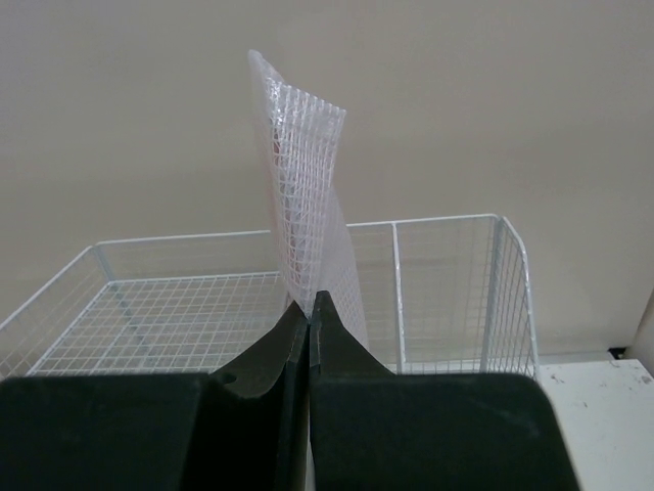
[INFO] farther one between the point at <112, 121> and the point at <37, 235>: the point at <37, 235>
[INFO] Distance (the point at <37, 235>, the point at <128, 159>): 0.165 m
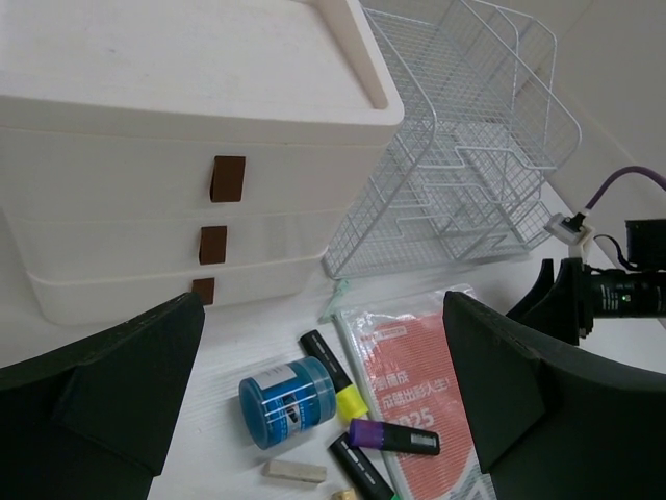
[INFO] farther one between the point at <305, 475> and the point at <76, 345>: the point at <305, 475>
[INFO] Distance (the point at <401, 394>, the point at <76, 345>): 0.416 m
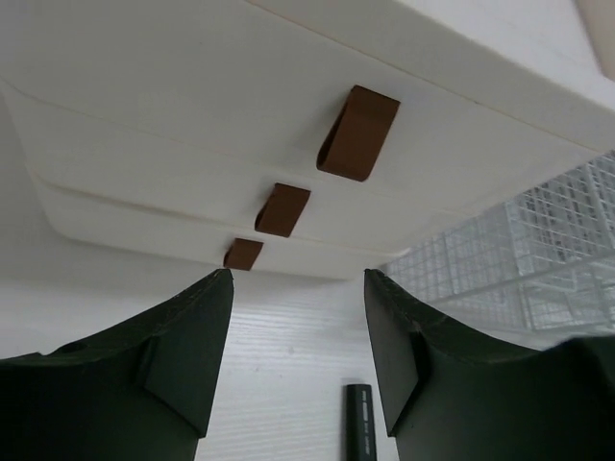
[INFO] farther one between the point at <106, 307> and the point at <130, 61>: the point at <106, 307>
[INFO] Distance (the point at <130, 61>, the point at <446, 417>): 0.135 m
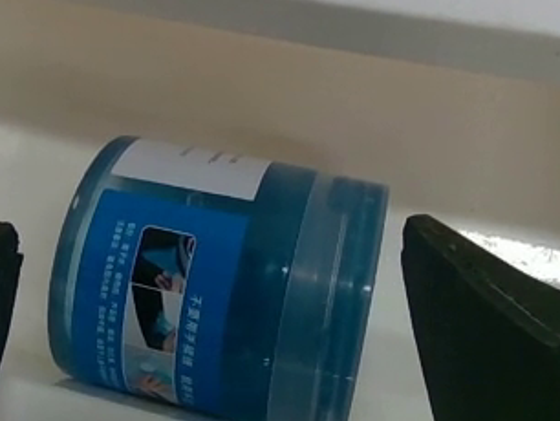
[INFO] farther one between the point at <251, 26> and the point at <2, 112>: the point at <2, 112>
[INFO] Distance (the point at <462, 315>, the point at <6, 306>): 0.084 m
